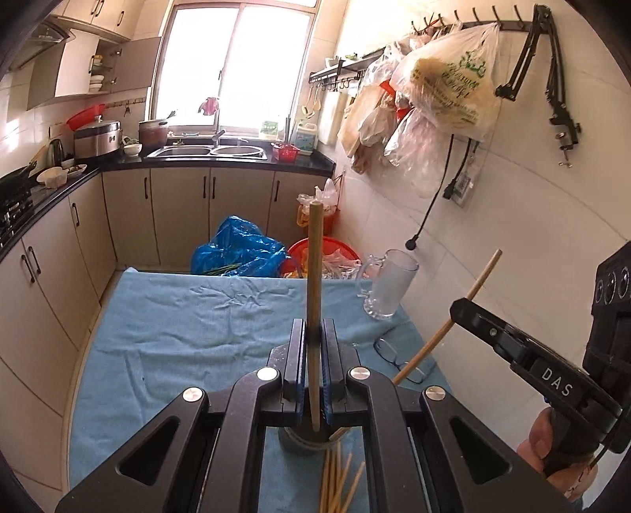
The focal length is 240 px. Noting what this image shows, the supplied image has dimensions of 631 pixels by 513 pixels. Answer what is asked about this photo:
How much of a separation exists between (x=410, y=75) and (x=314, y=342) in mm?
577

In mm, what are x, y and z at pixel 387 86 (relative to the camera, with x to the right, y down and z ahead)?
(235, -563, 596)

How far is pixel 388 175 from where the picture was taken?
2.829 ft

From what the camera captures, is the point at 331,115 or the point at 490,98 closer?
the point at 490,98

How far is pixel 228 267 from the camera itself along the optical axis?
2.660ft

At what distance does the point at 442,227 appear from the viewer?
2.019 feet

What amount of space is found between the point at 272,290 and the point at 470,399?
23.25 inches

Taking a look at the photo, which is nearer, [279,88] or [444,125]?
[444,125]

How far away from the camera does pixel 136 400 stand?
255 millimetres

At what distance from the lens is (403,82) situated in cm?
42.4

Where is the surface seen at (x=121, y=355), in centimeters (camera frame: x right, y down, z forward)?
(-33.9, 16.2, 30.4)

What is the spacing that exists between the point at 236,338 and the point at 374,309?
314 mm

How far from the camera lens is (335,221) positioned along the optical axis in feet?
4.356

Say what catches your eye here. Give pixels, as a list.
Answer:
- window (233, 66)

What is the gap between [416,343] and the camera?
50.1cm

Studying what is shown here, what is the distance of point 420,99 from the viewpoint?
0.425m

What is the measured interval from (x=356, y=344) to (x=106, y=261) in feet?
5.203

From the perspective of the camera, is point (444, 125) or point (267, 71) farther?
point (267, 71)
